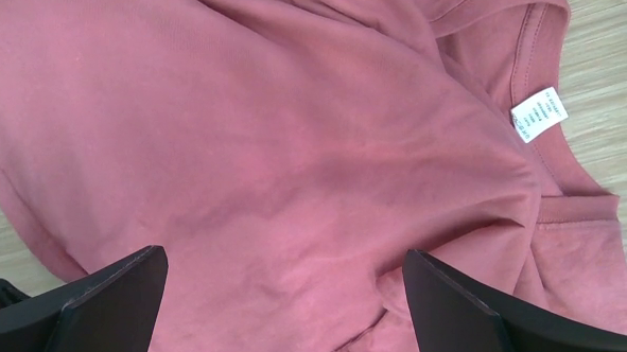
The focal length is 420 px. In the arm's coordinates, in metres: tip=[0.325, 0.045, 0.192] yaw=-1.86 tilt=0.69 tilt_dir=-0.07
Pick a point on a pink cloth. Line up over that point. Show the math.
Pink cloth: pixel (281, 117)
Where the gripper would land: (327, 184)
Gap right in the picture ≈ -0.035 m
Gap up in the picture ≈ 0.050 m
Picture right, in the arm's axes = (cos(yaw), sin(yaw)) = (cos(-1.86), sin(-1.86)) = (-0.285, -0.958)
Picture up, in the arm's axes = (-sin(yaw), cos(yaw)) = (0.958, -0.285)
Move = gap right × picture right + gap up × picture up = -0.035 × (-0.285, -0.958) + 0.050 × (0.958, -0.285) = (0.058, 0.019) m
Target = tip + move = (0.325, 0.045) + (0.058, 0.019) = (0.383, 0.064) m
Length of the move = √(0.058² + 0.019²) = 0.061 m
Already lined up (within 0.02 m)? 0.061 ≥ 0.02, so no
